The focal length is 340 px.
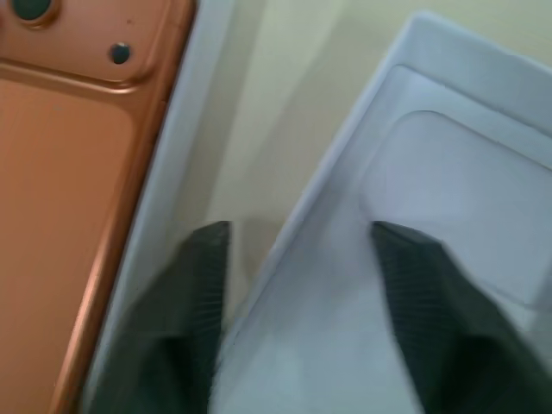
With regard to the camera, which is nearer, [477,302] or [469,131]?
[477,302]

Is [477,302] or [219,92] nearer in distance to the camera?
[477,302]

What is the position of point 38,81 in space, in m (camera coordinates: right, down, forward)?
(-0.067, -0.036, 0.096)

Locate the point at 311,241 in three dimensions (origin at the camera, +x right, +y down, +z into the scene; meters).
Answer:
(0.012, 0.011, 0.104)

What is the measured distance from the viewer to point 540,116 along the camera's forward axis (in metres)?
0.105

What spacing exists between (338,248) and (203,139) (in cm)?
5.7

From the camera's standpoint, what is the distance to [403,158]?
0.361 ft

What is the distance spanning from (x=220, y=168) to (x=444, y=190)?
0.240 ft

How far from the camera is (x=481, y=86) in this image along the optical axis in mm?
107

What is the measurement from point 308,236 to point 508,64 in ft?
0.252

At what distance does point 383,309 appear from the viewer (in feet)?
0.322

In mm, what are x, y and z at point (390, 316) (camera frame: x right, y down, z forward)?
(30, 28, 85)

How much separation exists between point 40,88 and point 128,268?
0.060 meters

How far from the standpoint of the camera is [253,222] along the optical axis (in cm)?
10.7

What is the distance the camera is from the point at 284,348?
0.098 meters

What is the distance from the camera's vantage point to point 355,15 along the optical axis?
118 millimetres

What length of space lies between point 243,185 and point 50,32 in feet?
0.230

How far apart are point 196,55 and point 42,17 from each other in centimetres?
4.3

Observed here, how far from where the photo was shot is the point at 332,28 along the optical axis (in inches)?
4.64

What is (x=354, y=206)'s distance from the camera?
107 mm

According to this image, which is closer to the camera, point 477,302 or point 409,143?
point 477,302
